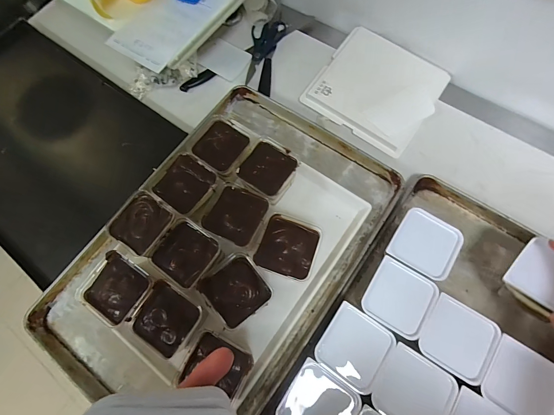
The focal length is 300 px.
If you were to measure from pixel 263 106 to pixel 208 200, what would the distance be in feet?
0.88

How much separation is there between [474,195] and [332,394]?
1.518ft

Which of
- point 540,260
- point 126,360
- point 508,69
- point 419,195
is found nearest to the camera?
point 540,260

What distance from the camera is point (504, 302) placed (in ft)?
1.69

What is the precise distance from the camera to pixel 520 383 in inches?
16.28

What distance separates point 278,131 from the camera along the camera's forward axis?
2.048 feet

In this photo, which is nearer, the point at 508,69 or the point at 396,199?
the point at 396,199

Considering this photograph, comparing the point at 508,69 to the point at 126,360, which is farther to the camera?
the point at 508,69

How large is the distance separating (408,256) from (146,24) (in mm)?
625

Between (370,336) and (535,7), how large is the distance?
72.4 centimetres

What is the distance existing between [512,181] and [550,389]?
362 millimetres

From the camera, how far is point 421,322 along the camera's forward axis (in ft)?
1.47

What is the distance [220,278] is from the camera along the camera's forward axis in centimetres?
46.4

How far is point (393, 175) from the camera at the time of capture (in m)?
0.56

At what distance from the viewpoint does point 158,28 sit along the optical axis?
0.57 metres

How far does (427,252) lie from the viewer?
0.48m

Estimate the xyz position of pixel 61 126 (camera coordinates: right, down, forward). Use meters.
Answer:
(-0.541, -0.203, 0.761)

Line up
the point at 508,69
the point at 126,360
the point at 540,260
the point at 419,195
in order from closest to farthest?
1. the point at 540,260
2. the point at 126,360
3. the point at 419,195
4. the point at 508,69

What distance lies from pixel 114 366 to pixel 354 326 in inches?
15.37

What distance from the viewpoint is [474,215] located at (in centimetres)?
56.9

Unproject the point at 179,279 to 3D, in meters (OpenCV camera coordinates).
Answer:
(-0.147, 0.109, 0.459)

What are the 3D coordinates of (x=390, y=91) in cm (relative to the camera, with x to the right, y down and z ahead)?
(23.9, -24.5, 63.9)

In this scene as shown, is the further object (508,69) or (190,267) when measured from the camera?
(508,69)
